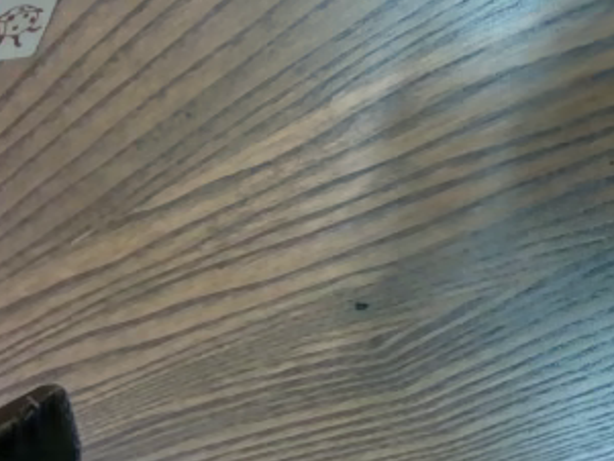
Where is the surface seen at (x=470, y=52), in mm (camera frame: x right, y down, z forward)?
(45, -49, 175)

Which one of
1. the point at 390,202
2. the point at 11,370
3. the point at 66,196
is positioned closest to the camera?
the point at 390,202

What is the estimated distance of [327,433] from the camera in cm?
23.8

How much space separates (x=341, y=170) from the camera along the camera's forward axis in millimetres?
202

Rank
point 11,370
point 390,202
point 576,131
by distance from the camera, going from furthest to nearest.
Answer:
point 11,370 → point 390,202 → point 576,131

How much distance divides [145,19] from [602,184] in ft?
0.48

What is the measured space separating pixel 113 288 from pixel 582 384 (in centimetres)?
16.6

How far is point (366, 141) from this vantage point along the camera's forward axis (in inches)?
7.70

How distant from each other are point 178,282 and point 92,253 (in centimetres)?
3.6

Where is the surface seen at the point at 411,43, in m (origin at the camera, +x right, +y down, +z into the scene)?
(0.029, -0.052, 0.181)

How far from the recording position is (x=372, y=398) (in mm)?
226

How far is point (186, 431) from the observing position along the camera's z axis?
0.26 m

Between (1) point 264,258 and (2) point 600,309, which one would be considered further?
(1) point 264,258

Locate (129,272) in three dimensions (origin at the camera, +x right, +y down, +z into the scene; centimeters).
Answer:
(-6.2, 1.4, 24.8)

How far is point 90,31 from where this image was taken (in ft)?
0.72

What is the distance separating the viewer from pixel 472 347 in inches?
8.05

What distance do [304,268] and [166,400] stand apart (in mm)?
85

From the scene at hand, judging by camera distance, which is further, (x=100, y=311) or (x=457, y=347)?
(x=100, y=311)

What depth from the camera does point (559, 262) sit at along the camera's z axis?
18.4cm

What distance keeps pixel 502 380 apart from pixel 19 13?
0.19 metres

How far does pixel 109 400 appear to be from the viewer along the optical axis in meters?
0.27

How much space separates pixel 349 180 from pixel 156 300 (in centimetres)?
9.0

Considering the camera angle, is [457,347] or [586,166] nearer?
[586,166]
